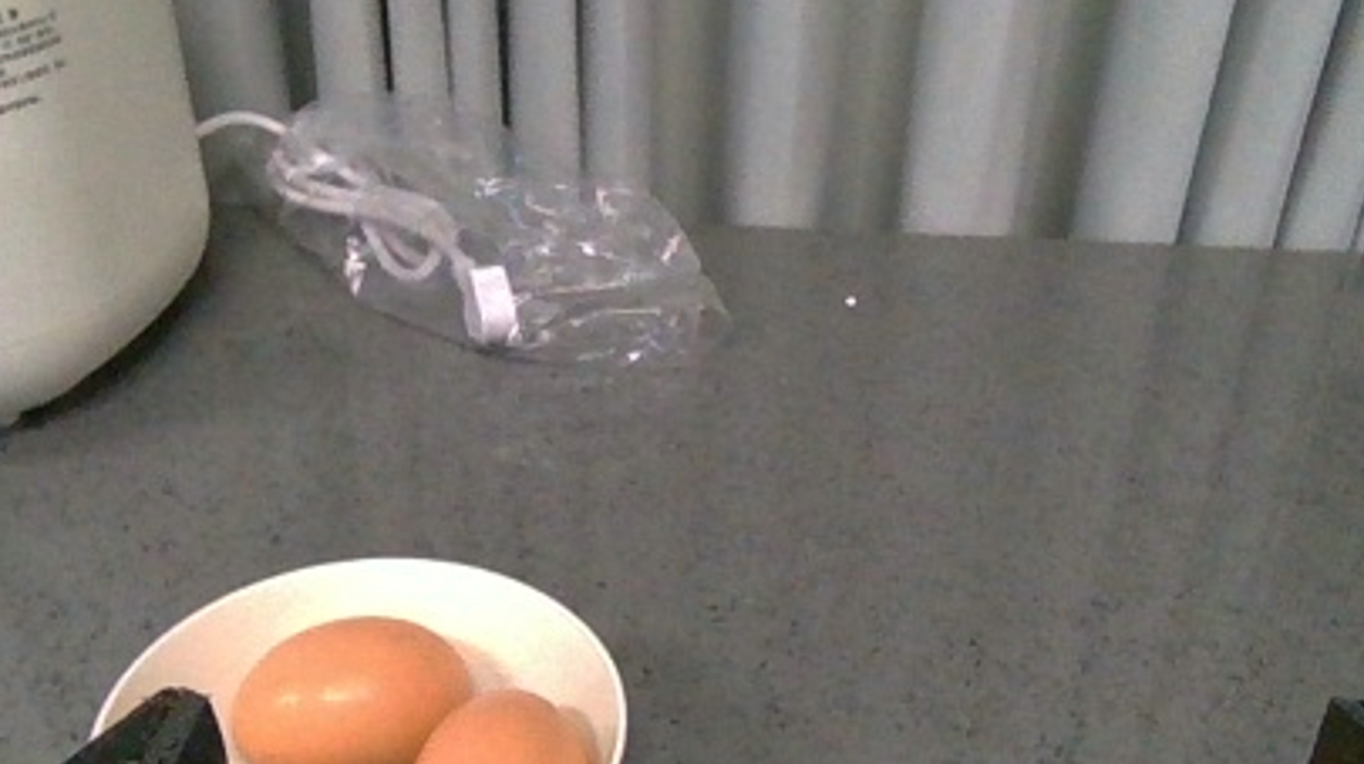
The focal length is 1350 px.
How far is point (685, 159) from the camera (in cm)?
70.6
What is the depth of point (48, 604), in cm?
40.9
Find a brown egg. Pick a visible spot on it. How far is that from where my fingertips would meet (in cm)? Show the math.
Where the fingertips would meet: at (737, 735), depth ~ 10.0 cm
Brown egg: at (348, 695), depth ~ 31.7 cm
Forward = object depth - fingertip depth = 31.7 - 10.0 = 21.7 cm
Right of the fingertips ~ -7.5 cm
Down from the fingertips ~ 3.9 cm
Distance = sqrt(forward**2 + right**2 + down**2) = sqrt(21.7**2 + (-7.5)**2 + 3.9**2) = 23.3 cm
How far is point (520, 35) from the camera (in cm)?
65.1
